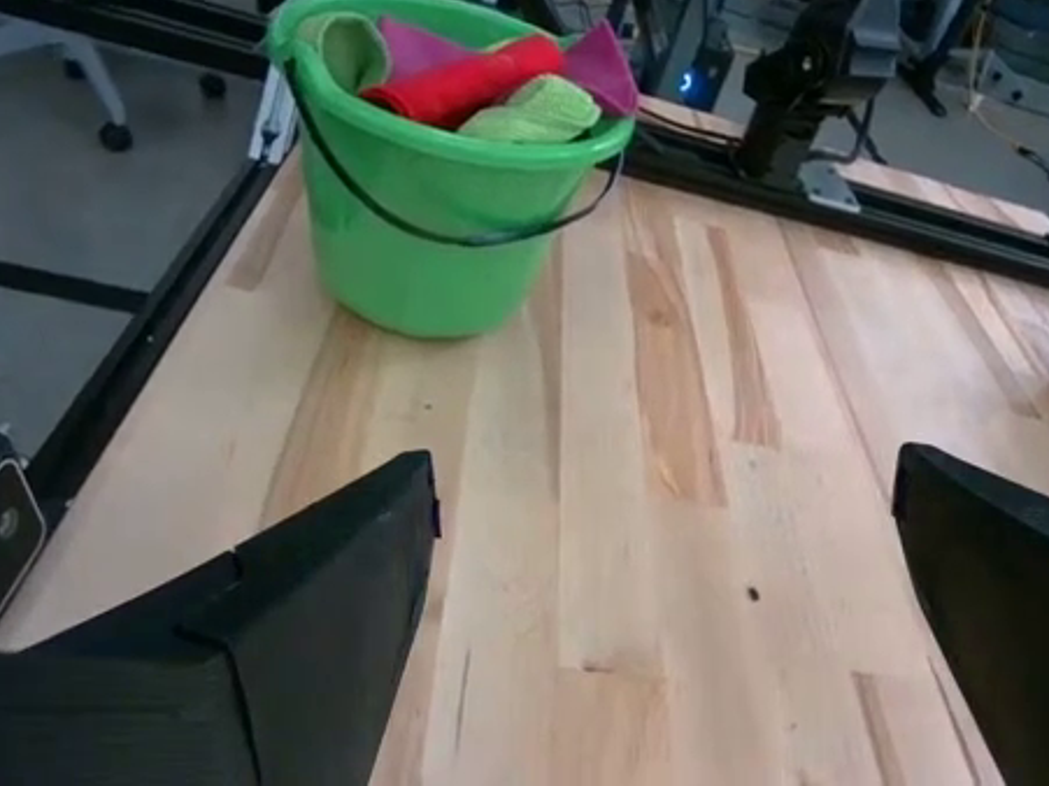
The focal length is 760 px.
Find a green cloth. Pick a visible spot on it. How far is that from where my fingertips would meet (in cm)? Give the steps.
Where the fingertips would meet: pixel (686, 491), depth ≈ 10.9 cm
Green cloth: pixel (524, 108), depth ≈ 31.6 cm
Ahead = object depth - fingertip depth = 31.6 - 10.9 = 20.7 cm
Right of the fingertips ≈ -4.7 cm
Down from the fingertips ≈ -12.5 cm
Distance = √(ahead² + right² + down²) = √(20.7² + (-4.7)² + (-12.5)²) = 24.6 cm
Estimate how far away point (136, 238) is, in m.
1.611
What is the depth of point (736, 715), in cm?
29.8
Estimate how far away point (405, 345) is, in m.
0.395
